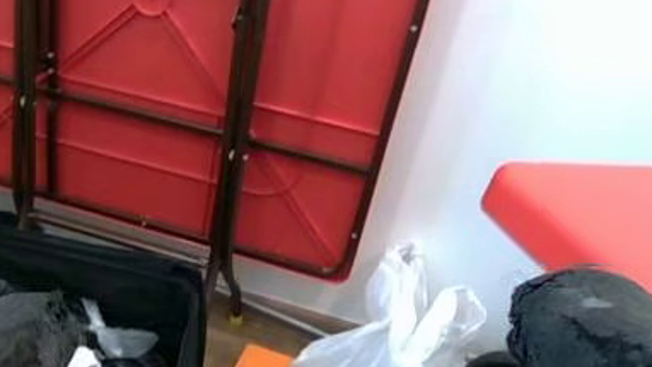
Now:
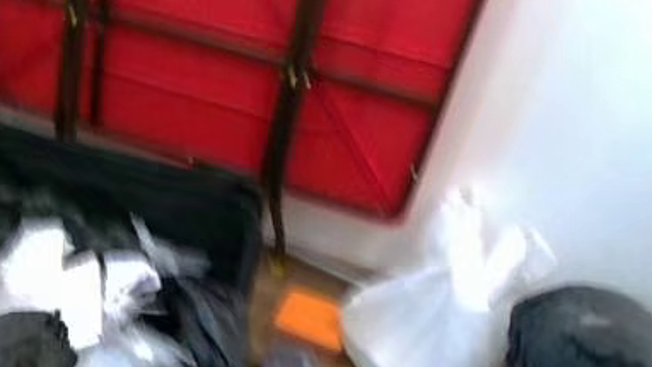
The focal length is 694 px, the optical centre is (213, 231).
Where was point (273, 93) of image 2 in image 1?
[218, 161]
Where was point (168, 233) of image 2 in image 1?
[117, 310]
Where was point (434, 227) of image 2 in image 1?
[375, 283]
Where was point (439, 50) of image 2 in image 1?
[369, 119]
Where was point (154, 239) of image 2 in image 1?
[103, 319]
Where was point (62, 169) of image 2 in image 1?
[14, 254]
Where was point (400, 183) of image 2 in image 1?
[341, 242]
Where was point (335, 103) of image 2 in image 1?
[276, 170]
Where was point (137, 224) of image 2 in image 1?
[87, 305]
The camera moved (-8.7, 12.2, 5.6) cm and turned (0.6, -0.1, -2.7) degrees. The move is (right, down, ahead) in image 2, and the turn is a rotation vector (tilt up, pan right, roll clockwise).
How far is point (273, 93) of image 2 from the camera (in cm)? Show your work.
In image 1: (218, 161)
Lens distortion: small
With the camera's turn undone = (218, 161) rotated by (-0.6, 0.1, 2.7) degrees = (222, 169)
Shift in y = 169 - 93 = 76 px
Pixels from centre = 169 - 231 = -62 px
Depth = (focal length * move down - pixels from centre * move ahead) / shift = (694 * 12.2 - (-62) * 5.6) / 76 = (8466.8 - (-347.2)) / 76 = 8814 / 76 = 116.0 cm
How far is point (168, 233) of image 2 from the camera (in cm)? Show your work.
In image 1: (117, 310)
Lens distortion: small
With the camera's turn undone = (117, 310) rotated by (-0.6, 0.1, 2.7) degrees = (114, 313)
Shift in y = 313 - 233 = 80 px
Pixels from centre = 313 - 231 = 82 px
Depth = (focal length * move down - pixels from centre * move ahead) / shift = (694 * 12.2 - 82 * 5.6) / 80 = (8466.8 - 459.2) / 80 = 8007.6 / 80 = 100.1 cm
